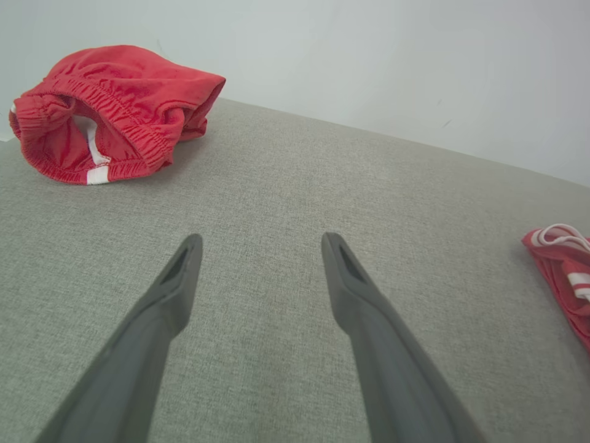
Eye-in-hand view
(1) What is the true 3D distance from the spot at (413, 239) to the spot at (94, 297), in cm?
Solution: around 23.1 cm
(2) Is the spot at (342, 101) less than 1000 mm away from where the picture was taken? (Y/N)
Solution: Y
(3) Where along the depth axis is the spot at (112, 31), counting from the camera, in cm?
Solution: around 53.4 cm
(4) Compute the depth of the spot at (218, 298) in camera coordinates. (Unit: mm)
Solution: around 175 mm
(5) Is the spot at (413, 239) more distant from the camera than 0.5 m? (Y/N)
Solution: N
